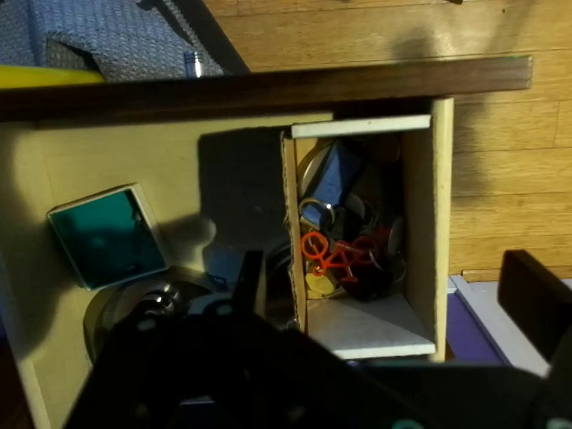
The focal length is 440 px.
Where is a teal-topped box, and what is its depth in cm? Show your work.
Location: (109, 239)
Edges: (92, 196), (121, 282)
Apparent size = sqrt((121 - 92)^2 + (282 - 196)^2) = 91 px
Real size: about 7.2 cm
Depth = focal length * real size / apparent size = 440 * 7.2 / 91 = 34.8 cm
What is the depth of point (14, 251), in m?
0.297
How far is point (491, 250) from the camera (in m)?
1.424
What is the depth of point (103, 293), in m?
0.365
